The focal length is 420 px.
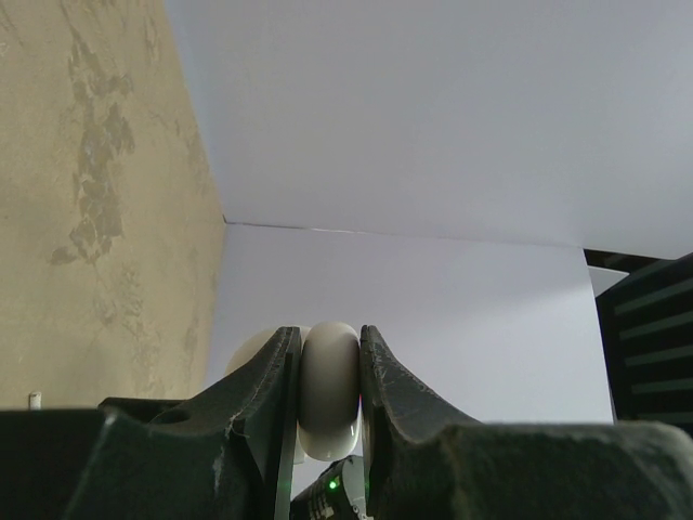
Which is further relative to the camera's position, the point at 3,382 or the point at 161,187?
the point at 161,187

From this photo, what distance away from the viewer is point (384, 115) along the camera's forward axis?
2.228 feet

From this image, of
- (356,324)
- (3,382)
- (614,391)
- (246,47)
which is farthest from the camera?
(614,391)

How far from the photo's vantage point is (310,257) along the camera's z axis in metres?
0.99

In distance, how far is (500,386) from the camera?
3.088 feet

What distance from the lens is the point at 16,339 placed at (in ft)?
0.85

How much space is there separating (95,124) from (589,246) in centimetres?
113.7

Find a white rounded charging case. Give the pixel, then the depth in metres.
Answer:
(330, 395), 0.128 metres

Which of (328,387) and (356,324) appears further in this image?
(356,324)

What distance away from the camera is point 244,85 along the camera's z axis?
619mm

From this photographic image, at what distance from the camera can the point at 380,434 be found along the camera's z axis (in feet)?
0.20

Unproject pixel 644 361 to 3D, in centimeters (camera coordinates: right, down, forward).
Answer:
(159.0, 53.0, 226.1)

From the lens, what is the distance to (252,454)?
0.07 m

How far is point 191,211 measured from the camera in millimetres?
647

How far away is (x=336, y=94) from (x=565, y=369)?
2.640 ft

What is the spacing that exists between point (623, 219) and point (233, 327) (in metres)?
0.92

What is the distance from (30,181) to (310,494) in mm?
272

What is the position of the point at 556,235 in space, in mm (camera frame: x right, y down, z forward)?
(510, -70, 1047)
